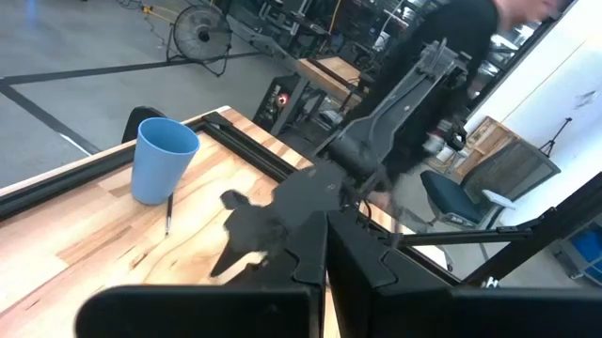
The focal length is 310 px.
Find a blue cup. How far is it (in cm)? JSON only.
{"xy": [164, 151], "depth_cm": 40.8}
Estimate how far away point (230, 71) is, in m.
3.491
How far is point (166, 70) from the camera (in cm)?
271.3
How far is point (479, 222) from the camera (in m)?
2.160
